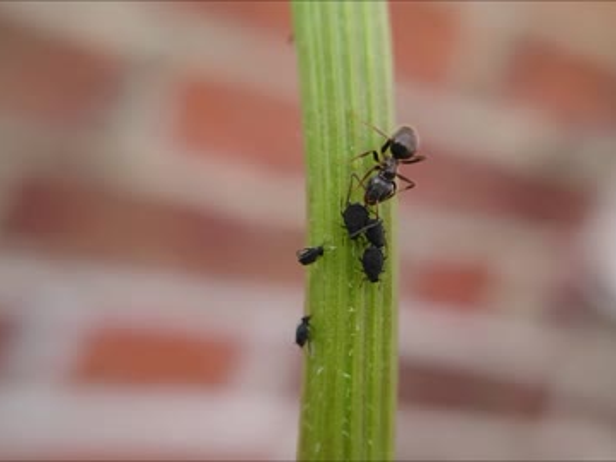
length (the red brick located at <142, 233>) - 21 centimetres
